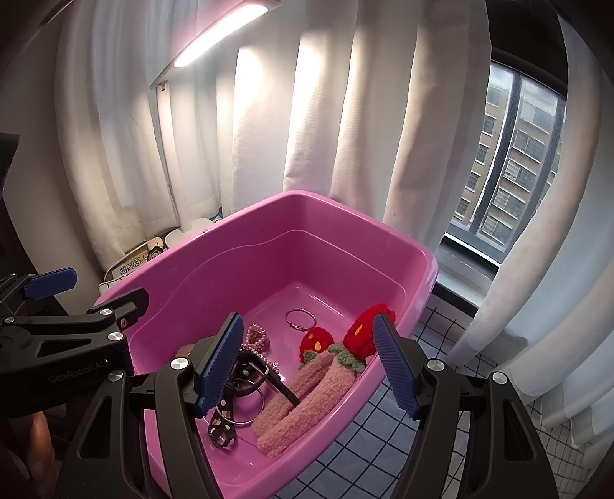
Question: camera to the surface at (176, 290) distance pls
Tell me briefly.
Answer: Approximately 265 mm.

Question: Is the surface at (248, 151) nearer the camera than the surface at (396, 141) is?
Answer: no

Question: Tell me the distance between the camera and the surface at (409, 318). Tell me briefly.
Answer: Around 191 mm.

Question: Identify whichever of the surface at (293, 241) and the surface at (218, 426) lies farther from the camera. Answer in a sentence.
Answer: The surface at (293, 241) is more distant.

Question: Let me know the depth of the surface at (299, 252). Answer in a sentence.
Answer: It's roughly 412 mm from the lens.

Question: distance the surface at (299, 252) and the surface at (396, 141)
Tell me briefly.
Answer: roughly 243 mm

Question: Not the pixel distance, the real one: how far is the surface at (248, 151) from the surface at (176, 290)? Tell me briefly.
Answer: About 245 mm.

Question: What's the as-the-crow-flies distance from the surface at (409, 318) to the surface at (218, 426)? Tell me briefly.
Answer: Estimated: 281 mm.

